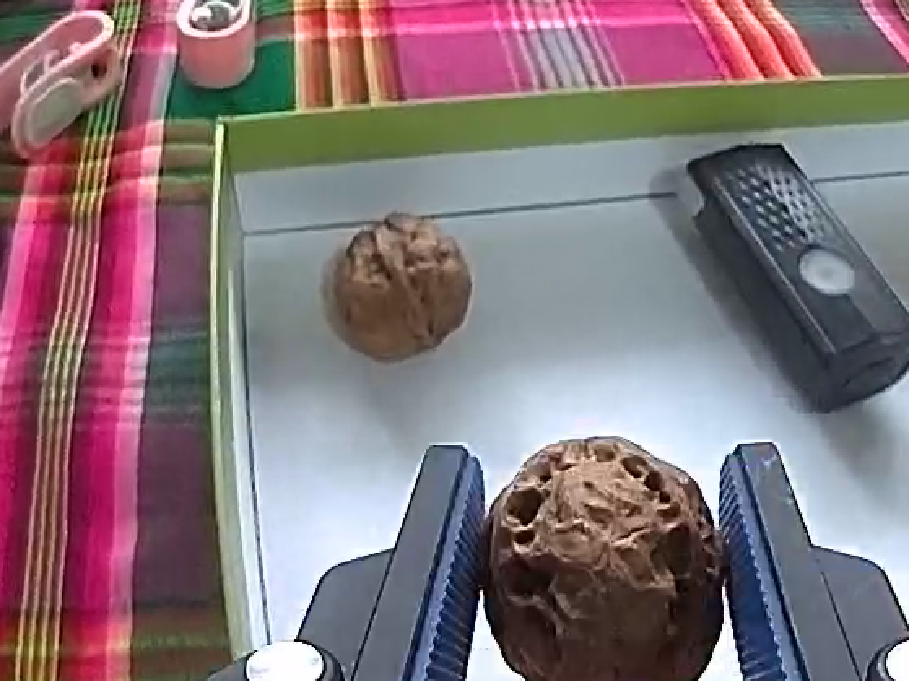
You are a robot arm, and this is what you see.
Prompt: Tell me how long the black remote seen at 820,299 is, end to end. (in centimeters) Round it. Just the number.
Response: 7

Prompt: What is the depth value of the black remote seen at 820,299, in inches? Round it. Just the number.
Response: 8

